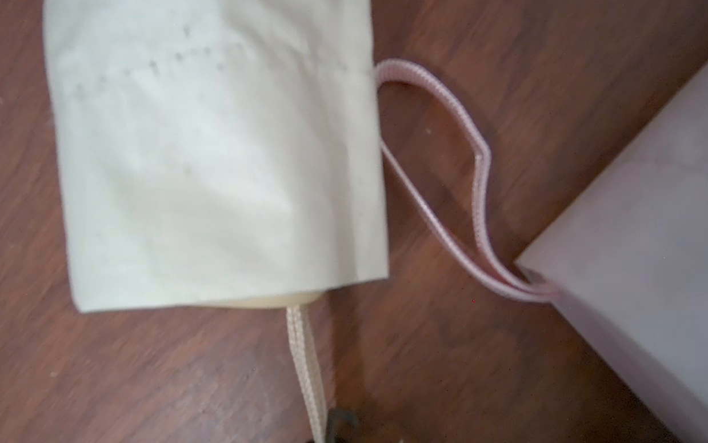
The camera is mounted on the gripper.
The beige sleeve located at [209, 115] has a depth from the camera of 6.2 cm.
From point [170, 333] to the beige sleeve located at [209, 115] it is 6.3 cm.
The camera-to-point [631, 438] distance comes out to 8.8 cm.
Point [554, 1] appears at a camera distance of 9.5 cm.
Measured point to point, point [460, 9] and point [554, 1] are 2.1 cm apart.
